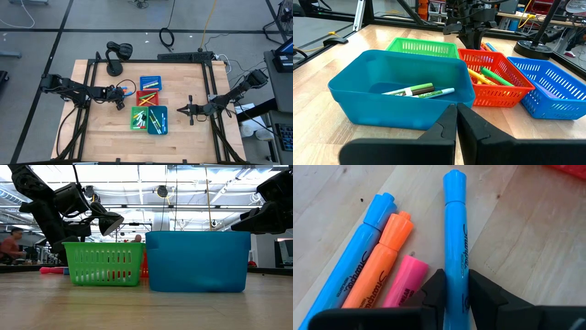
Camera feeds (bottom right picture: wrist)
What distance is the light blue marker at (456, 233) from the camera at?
Estimated at 9.2 cm.
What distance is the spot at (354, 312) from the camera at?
Estimated at 3.5 cm.
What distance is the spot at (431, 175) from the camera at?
Estimated at 11.6 cm.
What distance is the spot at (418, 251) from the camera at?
Estimated at 10.8 cm.
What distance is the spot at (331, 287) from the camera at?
Estimated at 9.4 cm.
